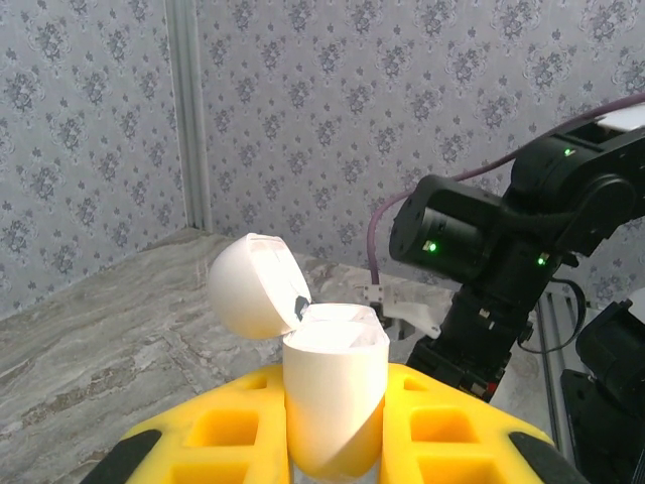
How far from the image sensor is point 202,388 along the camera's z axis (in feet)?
1.50

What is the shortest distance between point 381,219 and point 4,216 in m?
0.60

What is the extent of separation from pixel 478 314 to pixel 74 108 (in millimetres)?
658

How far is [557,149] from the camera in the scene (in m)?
0.28

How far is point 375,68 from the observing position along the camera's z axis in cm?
67.1

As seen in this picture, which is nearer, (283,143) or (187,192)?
(283,143)

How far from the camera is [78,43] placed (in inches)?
23.69

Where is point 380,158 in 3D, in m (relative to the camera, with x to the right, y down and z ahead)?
(0.097, -0.153, 0.725)

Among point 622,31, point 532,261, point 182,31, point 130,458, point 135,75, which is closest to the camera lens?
point 130,458

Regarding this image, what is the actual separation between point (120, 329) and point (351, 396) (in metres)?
0.56

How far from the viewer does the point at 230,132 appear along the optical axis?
2.702 feet

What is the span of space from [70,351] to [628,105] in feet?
2.09

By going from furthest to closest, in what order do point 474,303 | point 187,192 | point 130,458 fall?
point 187,192 → point 474,303 → point 130,458

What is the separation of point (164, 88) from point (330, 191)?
38.5 cm

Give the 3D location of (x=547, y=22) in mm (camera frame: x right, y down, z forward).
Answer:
(317, -316, 562)

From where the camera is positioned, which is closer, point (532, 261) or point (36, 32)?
point (532, 261)

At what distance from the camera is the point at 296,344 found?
75 millimetres

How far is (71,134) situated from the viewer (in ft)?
2.03

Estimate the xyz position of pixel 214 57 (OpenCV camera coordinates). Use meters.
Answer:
(-0.223, -0.364, 0.774)

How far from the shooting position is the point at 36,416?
40.9 cm

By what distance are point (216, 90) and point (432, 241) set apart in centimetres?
67.4

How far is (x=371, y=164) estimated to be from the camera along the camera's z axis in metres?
0.73

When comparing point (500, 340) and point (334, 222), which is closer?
point (500, 340)
